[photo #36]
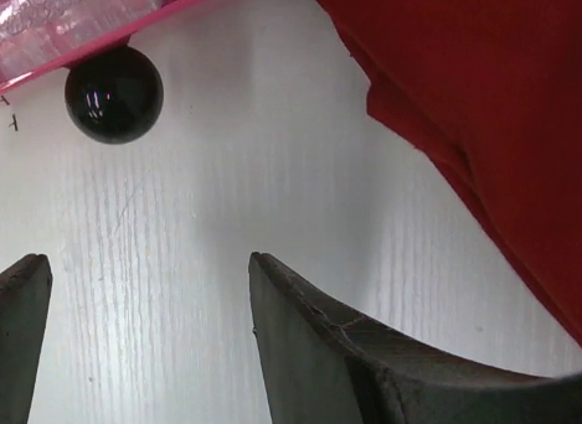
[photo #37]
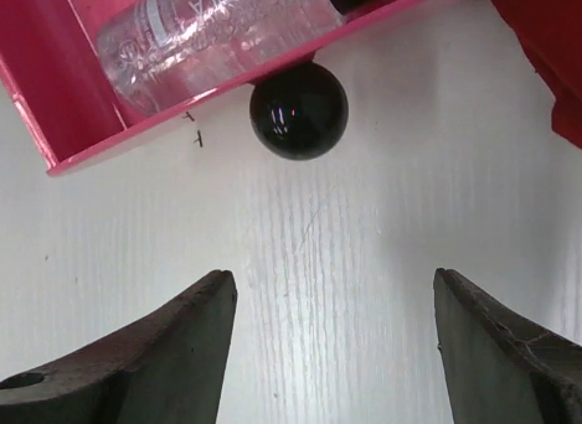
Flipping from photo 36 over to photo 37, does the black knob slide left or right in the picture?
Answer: Right.
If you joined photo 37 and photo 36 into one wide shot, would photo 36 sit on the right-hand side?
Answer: Yes.
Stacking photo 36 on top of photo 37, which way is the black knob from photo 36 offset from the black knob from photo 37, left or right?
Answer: Left.
